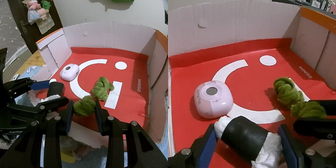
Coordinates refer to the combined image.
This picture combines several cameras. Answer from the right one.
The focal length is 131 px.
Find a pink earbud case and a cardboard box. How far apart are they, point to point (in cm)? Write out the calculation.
Pink earbud case: at (213, 99), depth ≈ 14.0 cm
Cardboard box: at (226, 22), depth ≈ 19.6 cm
Offset across the image ≈ 12.7 cm
Depth offset = 19.6 - 14.0 = 5.6 cm
Total distance = √(offset across the image² + depth offset²) = √(12.7² + 5.6²) = 13.9 cm
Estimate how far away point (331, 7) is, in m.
1.005
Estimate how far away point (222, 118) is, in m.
0.109
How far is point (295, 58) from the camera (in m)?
0.254
